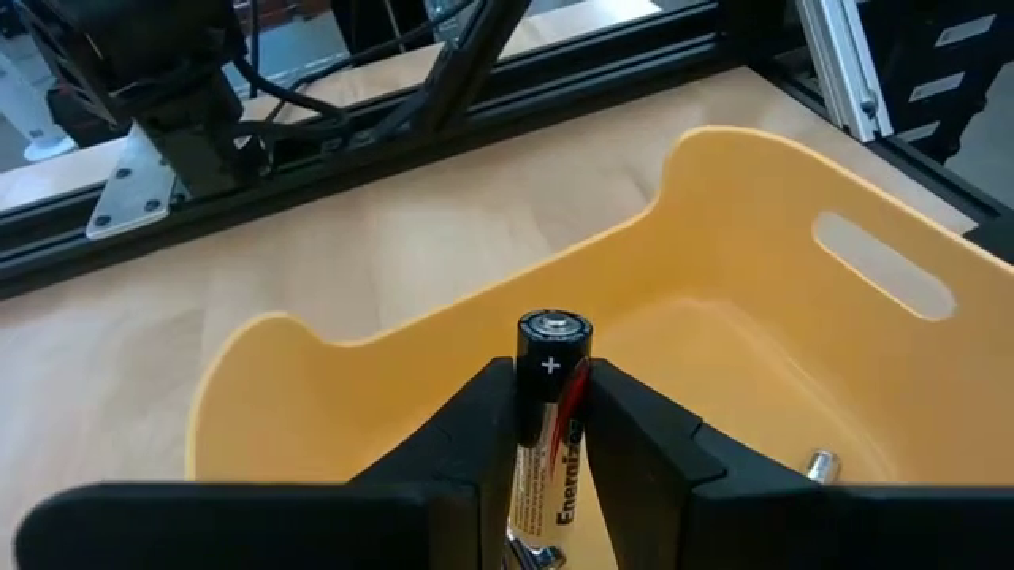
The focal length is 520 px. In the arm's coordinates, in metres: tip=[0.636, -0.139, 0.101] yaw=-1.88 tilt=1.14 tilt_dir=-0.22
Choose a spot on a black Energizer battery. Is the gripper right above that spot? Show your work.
Black Energizer battery: at (548, 415)
Where the gripper would land: (558, 379)
Error right in the picture ≈ -0.002 m
Error up in the picture ≈ -0.012 m
Picture right, in the arm's axes = (cos(yaw), sin(yaw)) = (cos(-1.88), sin(-1.88)) = (-0.304, -0.953)
Picture up, in the arm's axes = (-sin(yaw), cos(yaw)) = (0.953, -0.304)
Move = error right · picture right + error up · picture up = -0.002 · (-0.304, -0.953) + (-0.012) · (0.953, -0.304) = (-0.011, 0.006) m
New position = tip + move = (0.636, -0.139) + (-0.011, 0.006) = (0.625, -0.133) m
Distance to move = √((-0.011)² + 0.006²) = 0.013 m
Lined up (within 0.02 m)? 0.013 < 0.02, so yes
